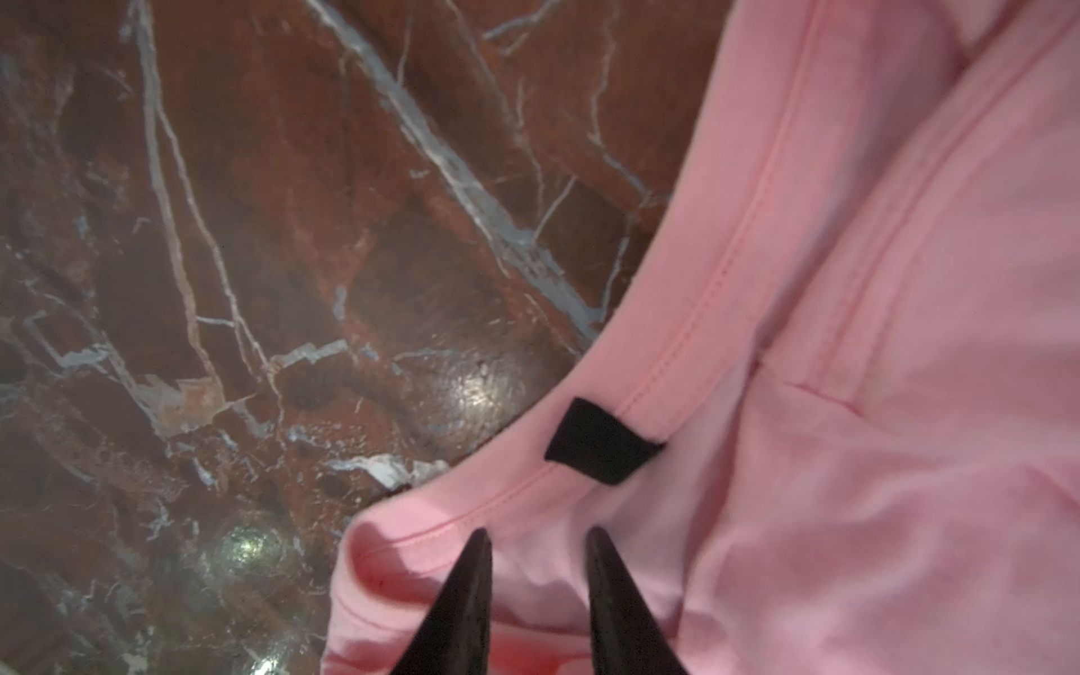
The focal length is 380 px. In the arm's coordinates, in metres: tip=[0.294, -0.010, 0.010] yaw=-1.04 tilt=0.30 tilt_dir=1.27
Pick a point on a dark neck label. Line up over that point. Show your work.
Dark neck label: pixel (602, 440)
Where the gripper would land: (537, 545)
Error right in the picture: about 0.015 m
Error up in the picture: about 0.029 m
Picture right, in the arm's axes = (cos(yaw), sin(yaw)) = (cos(-1.04), sin(-1.04)) = (0.506, -0.862)
Picture up, in the arm's axes = (-sin(yaw), cos(yaw)) = (0.862, 0.506)
Move = error right * picture right + error up * picture up = 0.015 * (0.506, -0.862) + 0.029 * (0.862, 0.506) = (0.033, 0.002) m
New position = tip + move = (0.294, -0.010) + (0.033, 0.002) = (0.327, -0.008) m
Length of the move = sqrt(0.033^2 + 0.002^2) = 0.033 m
Already lined up (within 0.02 m)? 0.033 >= 0.02, so no
